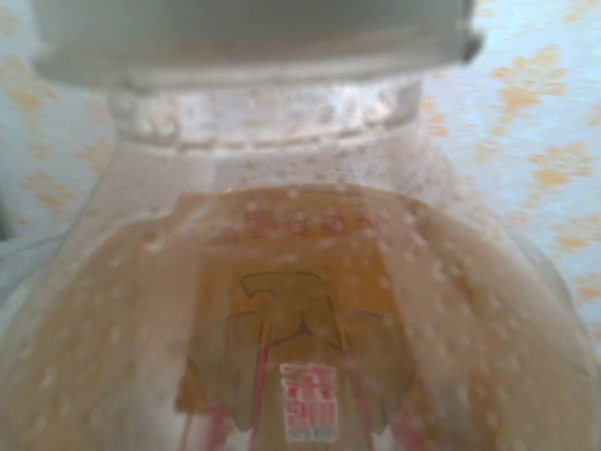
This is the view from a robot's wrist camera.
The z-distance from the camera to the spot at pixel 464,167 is 350 mm.
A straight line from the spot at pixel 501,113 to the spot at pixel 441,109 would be 51 mm long.
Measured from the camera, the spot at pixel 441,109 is 318 mm away.
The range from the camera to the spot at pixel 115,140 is 368 mm.
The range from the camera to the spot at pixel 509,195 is 365 mm.
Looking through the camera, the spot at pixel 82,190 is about 412 mm away.
